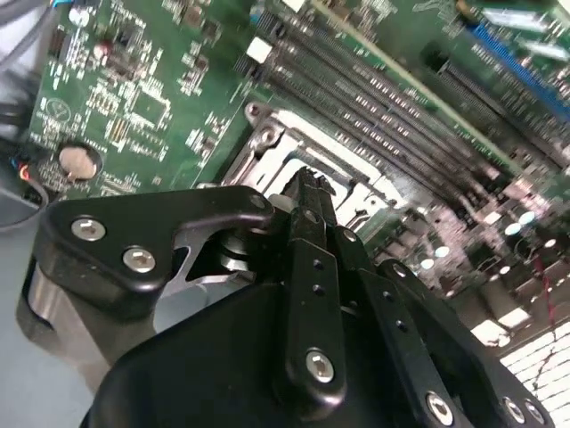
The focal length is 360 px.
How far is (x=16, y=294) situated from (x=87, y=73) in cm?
11.4

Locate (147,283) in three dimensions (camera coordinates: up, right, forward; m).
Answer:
(-0.013, -0.026, 0.066)

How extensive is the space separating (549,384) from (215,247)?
210mm

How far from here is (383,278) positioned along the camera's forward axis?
0.100 metres

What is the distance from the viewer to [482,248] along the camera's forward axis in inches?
8.70

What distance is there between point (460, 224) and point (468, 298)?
0.197 feet

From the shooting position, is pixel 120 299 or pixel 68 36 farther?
pixel 68 36

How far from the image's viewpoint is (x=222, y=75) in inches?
6.67

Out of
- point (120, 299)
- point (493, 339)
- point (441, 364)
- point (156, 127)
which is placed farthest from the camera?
point (493, 339)

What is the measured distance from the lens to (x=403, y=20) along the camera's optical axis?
0.153 m

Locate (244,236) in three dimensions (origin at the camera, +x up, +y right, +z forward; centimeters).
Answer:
(-0.7, -1.2, 10.7)

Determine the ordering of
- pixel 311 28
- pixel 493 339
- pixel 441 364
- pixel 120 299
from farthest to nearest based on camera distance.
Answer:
pixel 493 339 → pixel 311 28 → pixel 441 364 → pixel 120 299

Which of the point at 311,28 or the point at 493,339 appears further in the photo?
the point at 493,339

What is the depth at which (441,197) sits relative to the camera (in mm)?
199

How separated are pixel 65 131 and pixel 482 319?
0.879 feet

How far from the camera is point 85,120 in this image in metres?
0.185

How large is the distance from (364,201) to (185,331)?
151 mm

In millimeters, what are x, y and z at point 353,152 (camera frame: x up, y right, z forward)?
(32, 37, 187)

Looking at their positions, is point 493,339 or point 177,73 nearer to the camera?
point 177,73

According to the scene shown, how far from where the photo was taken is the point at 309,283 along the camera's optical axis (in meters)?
0.083

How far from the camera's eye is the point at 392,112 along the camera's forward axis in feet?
0.570

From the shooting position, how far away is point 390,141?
0.183 m
